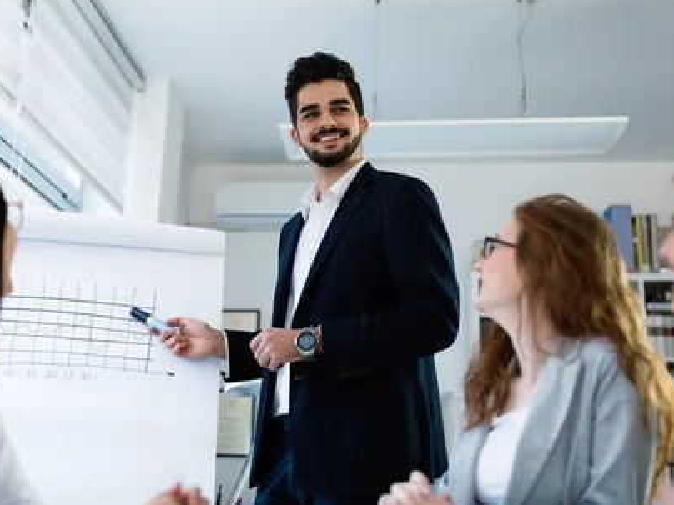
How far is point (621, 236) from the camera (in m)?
4.309
